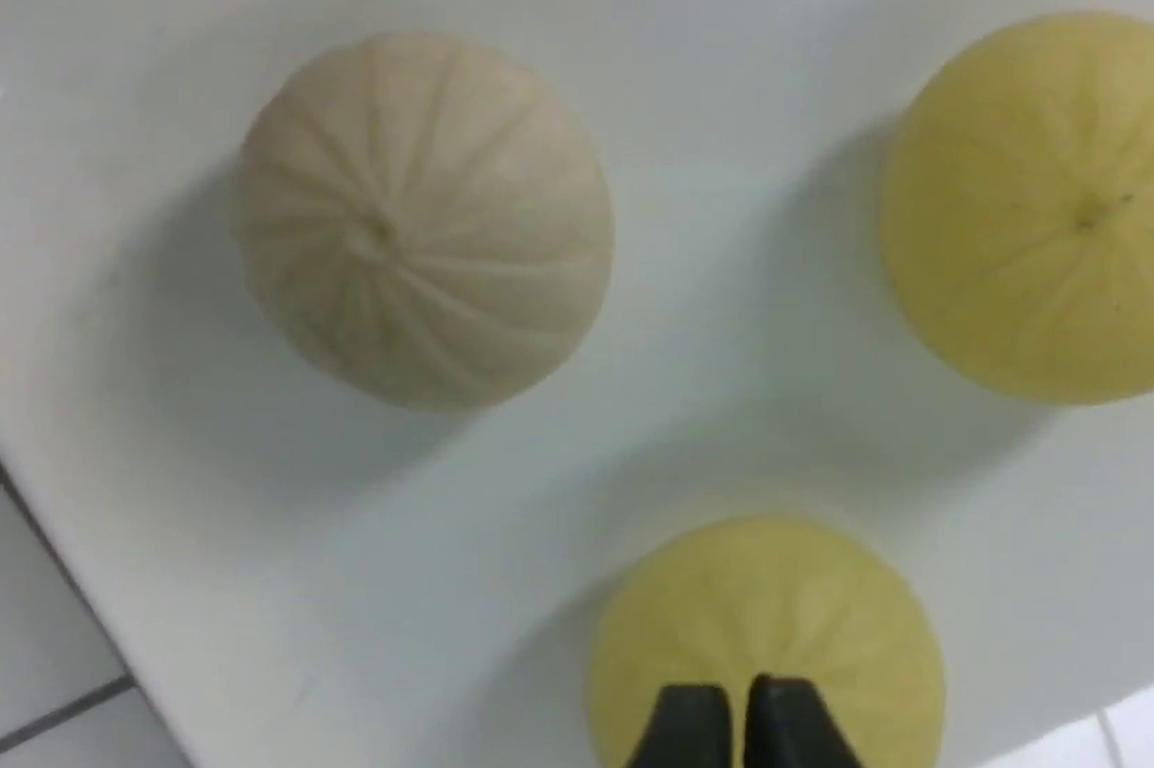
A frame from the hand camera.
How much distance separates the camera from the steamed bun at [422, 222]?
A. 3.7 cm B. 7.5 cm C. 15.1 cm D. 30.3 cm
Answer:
C
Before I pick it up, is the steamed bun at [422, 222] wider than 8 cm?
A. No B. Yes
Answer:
A
